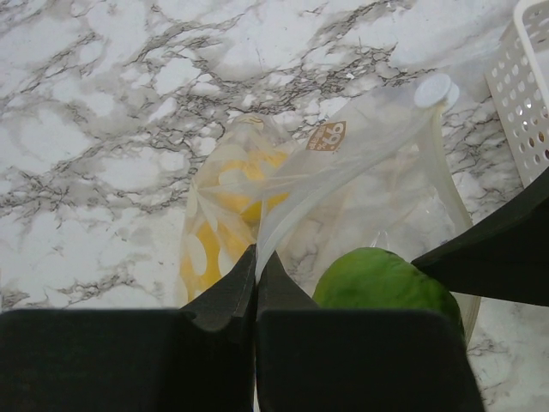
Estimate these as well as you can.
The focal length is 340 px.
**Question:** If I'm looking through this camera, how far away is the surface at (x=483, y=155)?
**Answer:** around 12.6 inches

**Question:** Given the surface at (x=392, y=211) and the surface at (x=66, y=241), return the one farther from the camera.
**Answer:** the surface at (x=66, y=241)

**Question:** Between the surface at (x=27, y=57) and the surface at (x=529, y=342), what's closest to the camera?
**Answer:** the surface at (x=529, y=342)

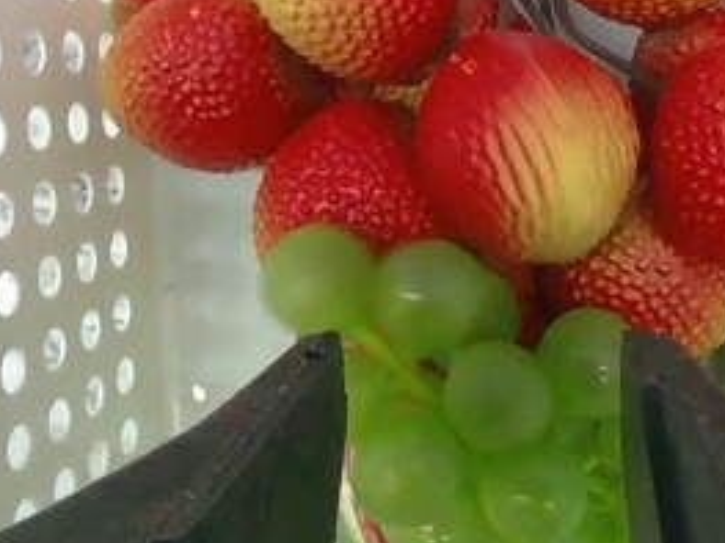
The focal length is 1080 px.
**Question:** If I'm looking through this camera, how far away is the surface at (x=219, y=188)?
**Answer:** around 10.7 inches

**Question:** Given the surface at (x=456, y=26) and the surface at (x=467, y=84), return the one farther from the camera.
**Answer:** the surface at (x=456, y=26)

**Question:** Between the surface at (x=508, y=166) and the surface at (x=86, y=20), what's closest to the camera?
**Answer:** the surface at (x=508, y=166)

